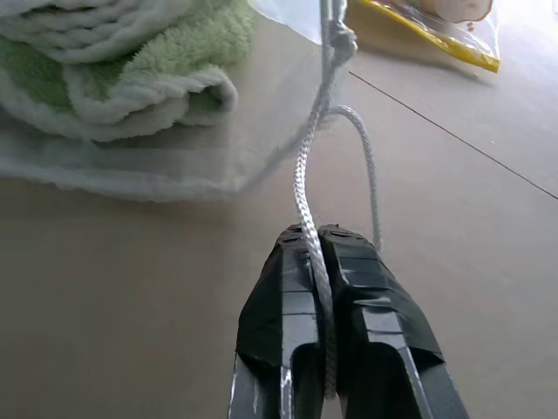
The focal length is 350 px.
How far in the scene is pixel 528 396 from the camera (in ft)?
0.412

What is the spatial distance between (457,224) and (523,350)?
5.8cm

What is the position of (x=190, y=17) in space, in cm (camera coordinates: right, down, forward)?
(-2.8, -6.4, 11.5)

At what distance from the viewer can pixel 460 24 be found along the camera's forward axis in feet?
0.913

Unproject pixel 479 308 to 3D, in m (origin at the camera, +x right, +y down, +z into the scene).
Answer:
(0.084, 0.041, 0.142)

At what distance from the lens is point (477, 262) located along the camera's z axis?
156mm

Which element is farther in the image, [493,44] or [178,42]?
[493,44]

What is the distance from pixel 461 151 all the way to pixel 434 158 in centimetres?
2.4

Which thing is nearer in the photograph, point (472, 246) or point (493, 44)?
point (472, 246)

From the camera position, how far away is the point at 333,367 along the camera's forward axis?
0.064 meters

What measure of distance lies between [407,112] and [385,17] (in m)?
0.099

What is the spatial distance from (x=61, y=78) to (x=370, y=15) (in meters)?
0.223

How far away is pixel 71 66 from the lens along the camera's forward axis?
4.53 inches

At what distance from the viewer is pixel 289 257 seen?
0.070 meters

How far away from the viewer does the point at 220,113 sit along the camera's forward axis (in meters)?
0.132

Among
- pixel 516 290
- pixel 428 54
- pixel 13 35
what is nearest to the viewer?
pixel 13 35

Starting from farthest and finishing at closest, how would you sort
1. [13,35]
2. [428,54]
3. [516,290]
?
1. [428,54]
2. [516,290]
3. [13,35]

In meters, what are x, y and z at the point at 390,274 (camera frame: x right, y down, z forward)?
(0.022, 0.013, 0.067)

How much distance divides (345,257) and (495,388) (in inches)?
4.06

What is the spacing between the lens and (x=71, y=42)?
0.112m

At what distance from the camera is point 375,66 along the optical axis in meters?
0.228

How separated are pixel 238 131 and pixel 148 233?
0.053 metres

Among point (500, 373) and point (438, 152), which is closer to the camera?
point (500, 373)
